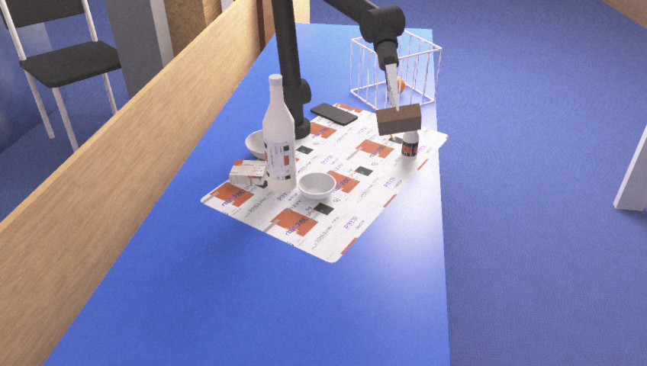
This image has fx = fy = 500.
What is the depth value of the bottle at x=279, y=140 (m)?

1.18 m

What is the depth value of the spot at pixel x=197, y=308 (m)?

0.97 m

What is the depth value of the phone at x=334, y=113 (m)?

1.60 m

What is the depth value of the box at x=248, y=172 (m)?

1.30 m

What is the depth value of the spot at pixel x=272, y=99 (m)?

1.14 m

